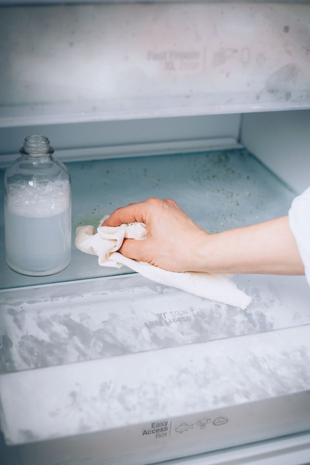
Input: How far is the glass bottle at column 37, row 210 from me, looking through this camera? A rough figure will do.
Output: About 84cm.
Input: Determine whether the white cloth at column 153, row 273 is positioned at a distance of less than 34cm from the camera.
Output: Nope.
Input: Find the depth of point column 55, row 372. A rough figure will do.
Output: I'd say 73cm.
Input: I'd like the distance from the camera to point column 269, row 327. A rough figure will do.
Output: It's roughly 81cm from the lens.
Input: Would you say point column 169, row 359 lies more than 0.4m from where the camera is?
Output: Yep.
